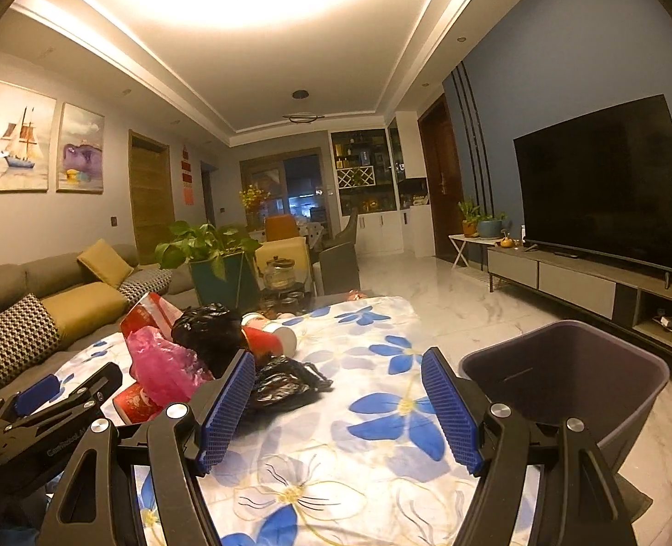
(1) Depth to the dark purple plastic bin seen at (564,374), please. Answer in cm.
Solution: I'd say 30.7 cm.
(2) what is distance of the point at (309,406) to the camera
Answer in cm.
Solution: Estimated at 24.8 cm.
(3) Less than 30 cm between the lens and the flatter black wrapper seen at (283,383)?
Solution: Yes
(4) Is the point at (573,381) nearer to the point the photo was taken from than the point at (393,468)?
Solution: No
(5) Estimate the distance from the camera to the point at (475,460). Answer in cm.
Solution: The camera is 5.8 cm from the point at (475,460).
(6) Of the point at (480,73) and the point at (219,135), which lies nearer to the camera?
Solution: The nearer one is the point at (480,73).
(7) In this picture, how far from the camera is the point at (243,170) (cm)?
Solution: I'd estimate 471.4 cm.
